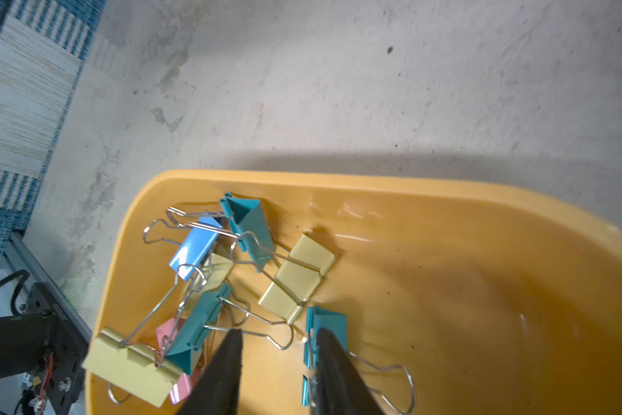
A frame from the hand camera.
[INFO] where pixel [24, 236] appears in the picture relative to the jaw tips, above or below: above
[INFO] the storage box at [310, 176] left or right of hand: right
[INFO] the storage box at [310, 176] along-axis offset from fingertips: 3.5 centimetres
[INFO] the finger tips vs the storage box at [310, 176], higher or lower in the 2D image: lower
